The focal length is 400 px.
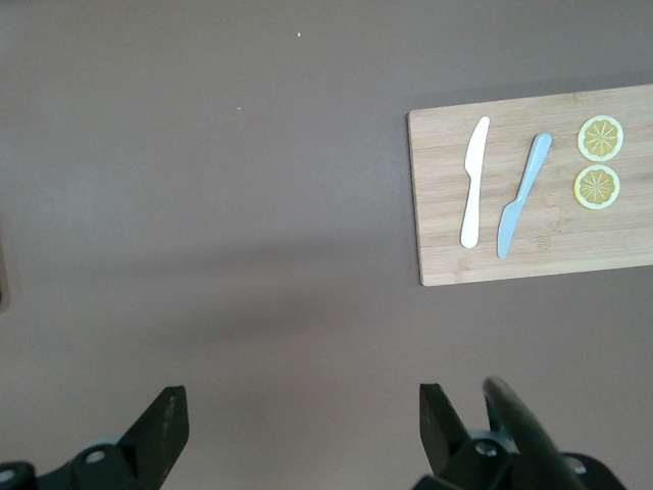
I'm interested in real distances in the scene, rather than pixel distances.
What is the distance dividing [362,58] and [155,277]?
41.9cm

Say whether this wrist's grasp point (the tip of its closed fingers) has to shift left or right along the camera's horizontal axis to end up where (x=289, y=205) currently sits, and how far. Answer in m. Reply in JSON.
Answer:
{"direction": "left", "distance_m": 0.045}

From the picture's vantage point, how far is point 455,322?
0.558 meters

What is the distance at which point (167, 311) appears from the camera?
57.2 cm

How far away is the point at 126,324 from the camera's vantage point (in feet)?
1.890

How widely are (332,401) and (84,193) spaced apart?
466 mm

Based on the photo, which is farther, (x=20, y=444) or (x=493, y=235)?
(x=20, y=444)

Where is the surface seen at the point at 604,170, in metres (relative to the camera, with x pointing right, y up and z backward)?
(0.364, 0.100, -0.517)

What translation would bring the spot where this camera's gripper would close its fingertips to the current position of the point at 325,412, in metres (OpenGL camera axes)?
(0.006, -0.185, -0.415)

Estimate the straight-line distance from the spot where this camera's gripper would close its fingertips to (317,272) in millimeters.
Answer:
395

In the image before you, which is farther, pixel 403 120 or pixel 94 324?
pixel 94 324

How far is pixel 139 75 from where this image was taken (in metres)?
0.538

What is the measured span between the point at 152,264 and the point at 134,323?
9.2cm

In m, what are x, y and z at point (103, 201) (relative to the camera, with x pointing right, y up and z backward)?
(-0.321, 0.064, -0.559)

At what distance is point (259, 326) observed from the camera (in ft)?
1.867

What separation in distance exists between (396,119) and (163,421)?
486mm

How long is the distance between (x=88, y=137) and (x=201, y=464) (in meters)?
0.508

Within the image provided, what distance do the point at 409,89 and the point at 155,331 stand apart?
0.495m

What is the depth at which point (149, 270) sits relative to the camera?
1.859ft

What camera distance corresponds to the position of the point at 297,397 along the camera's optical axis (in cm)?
57.8

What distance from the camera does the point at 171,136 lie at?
0.546m

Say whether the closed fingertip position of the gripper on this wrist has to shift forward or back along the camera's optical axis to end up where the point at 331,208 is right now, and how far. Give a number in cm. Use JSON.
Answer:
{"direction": "forward", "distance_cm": 38.4}

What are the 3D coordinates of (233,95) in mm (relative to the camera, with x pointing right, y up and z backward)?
(-131, 206, -537)

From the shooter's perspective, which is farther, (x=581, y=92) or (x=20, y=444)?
(x=20, y=444)

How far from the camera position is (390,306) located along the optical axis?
55.9 centimetres
